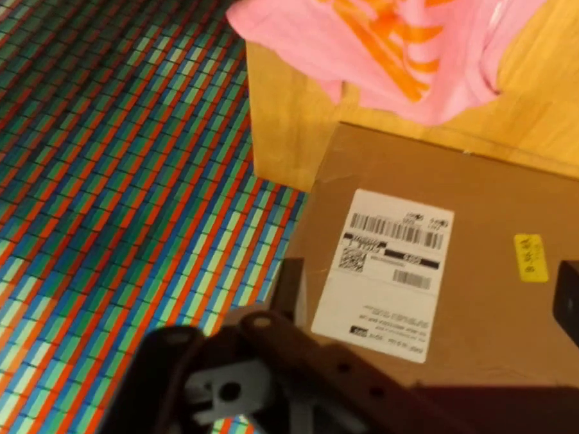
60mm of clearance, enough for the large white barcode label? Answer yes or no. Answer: No.
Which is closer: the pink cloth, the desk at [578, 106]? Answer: The pink cloth.
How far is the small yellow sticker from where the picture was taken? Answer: 444mm.
